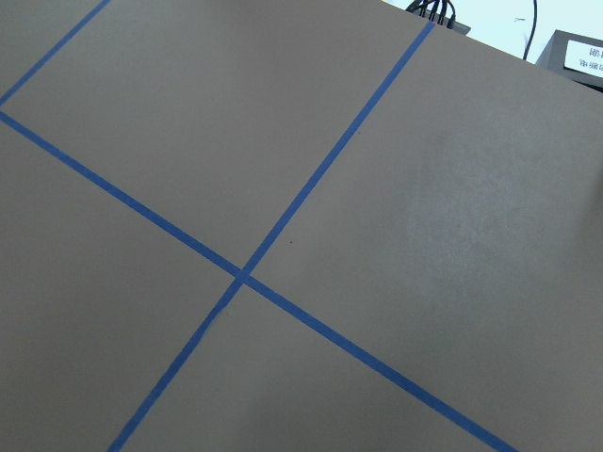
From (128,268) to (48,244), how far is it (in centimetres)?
9.7

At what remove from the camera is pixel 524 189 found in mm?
459

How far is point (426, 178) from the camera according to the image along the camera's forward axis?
47.0 cm

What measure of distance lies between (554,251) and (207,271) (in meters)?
0.35

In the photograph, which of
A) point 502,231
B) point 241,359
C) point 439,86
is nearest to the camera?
point 241,359

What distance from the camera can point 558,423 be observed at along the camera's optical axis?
1.227 ft

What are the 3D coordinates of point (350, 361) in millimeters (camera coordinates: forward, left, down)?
(403, -45, 126)

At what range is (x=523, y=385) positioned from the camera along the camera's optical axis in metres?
0.39

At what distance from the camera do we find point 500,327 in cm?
40.7

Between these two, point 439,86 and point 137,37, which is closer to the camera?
point 439,86

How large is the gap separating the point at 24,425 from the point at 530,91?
2.066 ft

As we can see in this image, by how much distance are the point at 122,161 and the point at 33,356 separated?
0.730ft

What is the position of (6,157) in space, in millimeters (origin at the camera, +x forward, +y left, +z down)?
(512, 350, -79)

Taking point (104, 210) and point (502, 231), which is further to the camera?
point (104, 210)

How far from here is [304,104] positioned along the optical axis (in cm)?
51.5

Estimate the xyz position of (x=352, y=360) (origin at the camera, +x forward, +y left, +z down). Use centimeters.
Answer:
(40.3, -4.6, 12.6)

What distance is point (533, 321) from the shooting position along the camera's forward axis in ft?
1.34

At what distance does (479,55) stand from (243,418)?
0.48 meters

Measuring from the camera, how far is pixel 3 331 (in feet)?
1.42

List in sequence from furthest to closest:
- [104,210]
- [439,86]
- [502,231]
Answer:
1. [439,86]
2. [104,210]
3. [502,231]

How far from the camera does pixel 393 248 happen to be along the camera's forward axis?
0.44 meters

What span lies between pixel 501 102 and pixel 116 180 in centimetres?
44.9

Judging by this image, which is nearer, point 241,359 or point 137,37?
point 241,359
